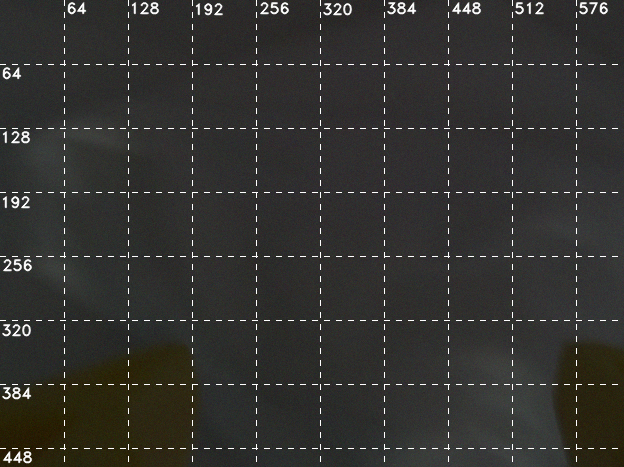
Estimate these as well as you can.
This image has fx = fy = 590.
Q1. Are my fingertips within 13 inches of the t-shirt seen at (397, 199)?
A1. yes

